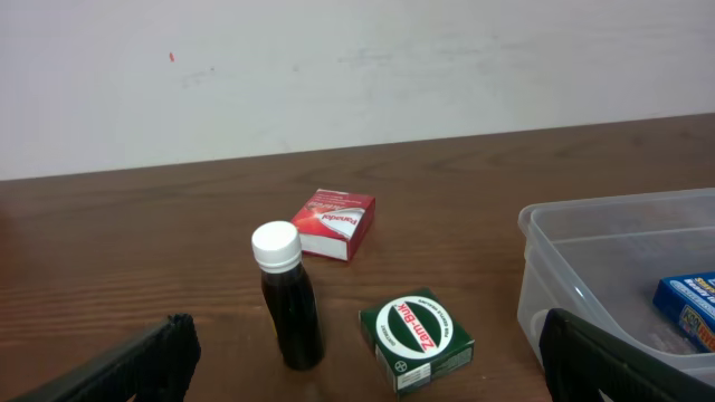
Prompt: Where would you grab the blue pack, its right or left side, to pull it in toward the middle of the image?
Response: left

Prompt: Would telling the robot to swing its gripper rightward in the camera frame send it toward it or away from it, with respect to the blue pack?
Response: toward it

